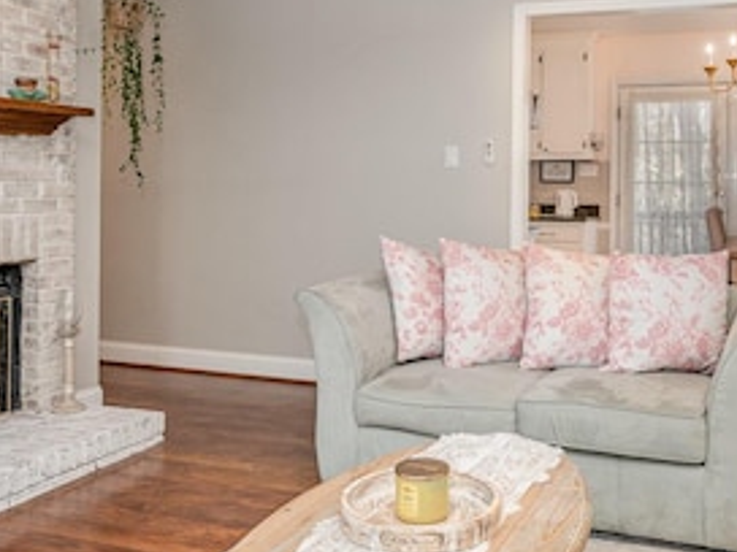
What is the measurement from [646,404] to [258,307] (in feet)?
10.3

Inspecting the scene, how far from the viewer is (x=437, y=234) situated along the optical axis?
4.90 meters

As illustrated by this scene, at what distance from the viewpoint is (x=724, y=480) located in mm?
2660

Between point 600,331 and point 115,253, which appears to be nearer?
point 600,331

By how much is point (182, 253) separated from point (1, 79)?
6.26 ft

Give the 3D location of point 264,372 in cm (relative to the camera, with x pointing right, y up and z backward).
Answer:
(-60, -55, -545)

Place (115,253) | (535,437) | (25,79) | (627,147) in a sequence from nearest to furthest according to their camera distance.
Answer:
(535,437) → (25,79) → (115,253) → (627,147)

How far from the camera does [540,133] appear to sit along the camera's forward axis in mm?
6452

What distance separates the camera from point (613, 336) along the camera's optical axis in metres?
3.18

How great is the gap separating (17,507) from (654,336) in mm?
2364

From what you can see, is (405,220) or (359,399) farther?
(405,220)

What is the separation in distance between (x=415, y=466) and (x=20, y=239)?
2922 millimetres

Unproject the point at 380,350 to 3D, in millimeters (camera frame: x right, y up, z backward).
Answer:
(61, -271, -3384)

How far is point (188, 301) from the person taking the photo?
569 cm

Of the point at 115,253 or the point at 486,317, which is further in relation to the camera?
the point at 115,253

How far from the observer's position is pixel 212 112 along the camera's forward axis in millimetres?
5495

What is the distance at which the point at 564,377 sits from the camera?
3.09 meters

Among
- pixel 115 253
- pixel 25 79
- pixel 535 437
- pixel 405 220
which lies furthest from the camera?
pixel 115 253

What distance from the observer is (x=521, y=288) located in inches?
136

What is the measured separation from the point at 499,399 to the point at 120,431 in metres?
1.74

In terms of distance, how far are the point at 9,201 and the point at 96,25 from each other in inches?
40.7

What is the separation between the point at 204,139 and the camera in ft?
18.2

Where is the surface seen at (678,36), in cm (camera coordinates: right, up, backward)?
(257, 197, -673)
